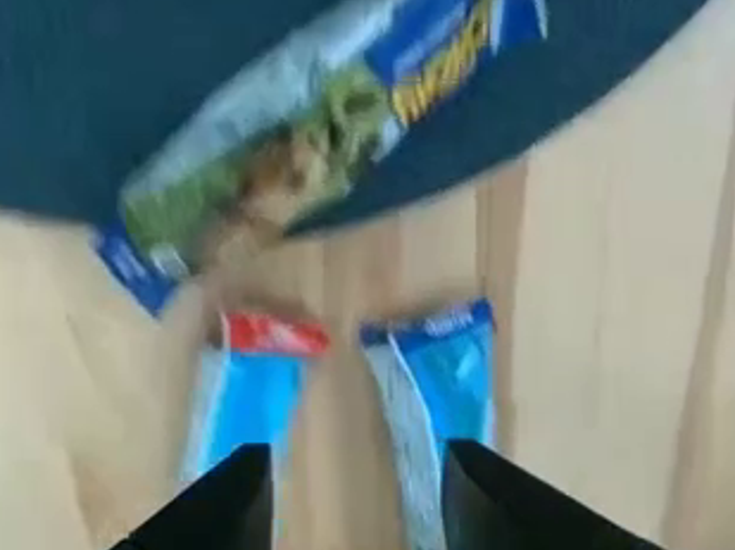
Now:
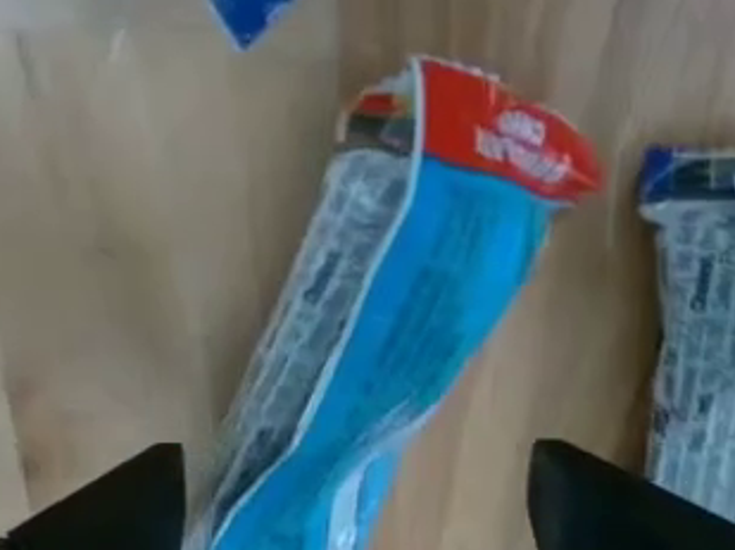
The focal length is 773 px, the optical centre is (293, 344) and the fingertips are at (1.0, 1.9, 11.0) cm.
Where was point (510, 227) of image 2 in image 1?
[281, 372]
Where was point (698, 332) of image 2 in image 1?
[395, 408]
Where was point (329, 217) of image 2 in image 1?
[203, 380]
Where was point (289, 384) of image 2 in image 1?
[193, 450]
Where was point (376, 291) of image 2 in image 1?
[218, 408]
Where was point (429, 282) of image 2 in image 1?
[246, 400]
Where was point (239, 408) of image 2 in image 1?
[184, 464]
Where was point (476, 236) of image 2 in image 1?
[264, 378]
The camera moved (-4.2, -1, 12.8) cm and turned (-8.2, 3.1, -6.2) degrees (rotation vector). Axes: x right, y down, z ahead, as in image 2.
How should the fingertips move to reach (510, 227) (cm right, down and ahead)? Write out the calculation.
Match in image 1: (281, 372)
Lens distortion: small
With the camera's turn undone = (281, 372) rotated by (8.2, -3.1, 6.2) degrees = (242, 257)
Parallax in x = 242 − 510 = -268 px
Pixels from centre = 242 − 293 = -51 px
Depth = (focal length × move right − pixels from centre × move ahead) / parallax = (773 × (-4.2) − (-51) × 12.8) / (-268) = (-3246.6 − (-652.8)) / (-268) = -2593.8 / (-268) = 9.7 cm
Right of the camera = (x − centre x) × depth / focal length = (510 − 293) × 9.7 / 773 = 2.7 cm
Down from the camera = (y − centre y) × depth / focal length = (227 − 344) × 9.7 / 773 = -1.5 cm
Offset = (right, down, depth) − fingertips = (2.7, -1.5, 9.7) − (1.0, 1.9, 11.0) = (1.7, -3.4, -1.3) cm
If I closed now, would that point be between the fingertips? no
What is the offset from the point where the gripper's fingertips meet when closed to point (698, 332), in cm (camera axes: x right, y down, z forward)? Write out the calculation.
Match in image 1: (395, 408)
Lens distortion: small
With the camera's turn undone = (395, 408) rotated by (8.2, -3.1, 6.2) degrees = (351, 306)
Parallax in x = 351 − 698 = -347 px
Pixels from centre = 351 − 293 = 58 px
Depth = (focal length × move right − pixels from centre × move ahead) / parallax = (773 × (-4.2) − 58 × 12.8) / (-347) = (-3246.6 − 742.4) / (-347) = -3989 / (-347) = 11.5 cm
Right of the camera = (x − centre x) × depth / focal length = (698 − 293) × 11.5 / 773 = 6.0 cm
Down from the camera = (y − centre y) × depth / focal length = (332 − 344) × 11.5 / 773 = -0.2 cm
Offset = (right, down, depth) − fingertips = (6.0, -0.2, 11.5) − (1.0, 1.9, 11.0) = (5.0, -2.1, 0.5) cm
If I closed now, would that point be between the fingertips? no
